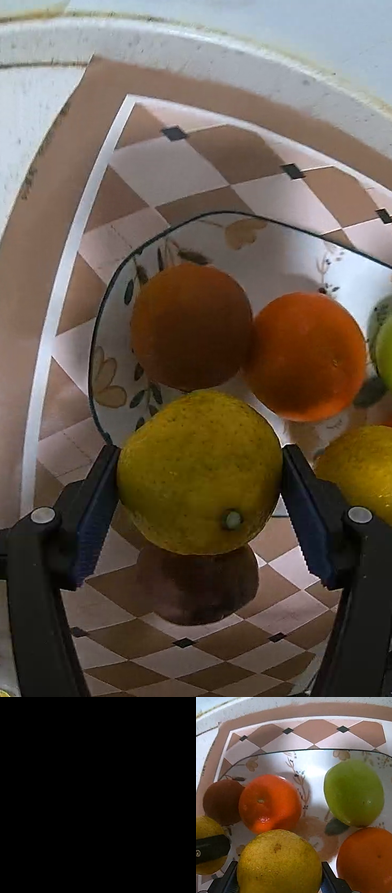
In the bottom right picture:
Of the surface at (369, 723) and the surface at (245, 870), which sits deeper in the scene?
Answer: surface at (369, 723)
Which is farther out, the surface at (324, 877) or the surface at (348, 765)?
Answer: surface at (348, 765)
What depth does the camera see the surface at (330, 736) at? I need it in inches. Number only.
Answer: 8.0
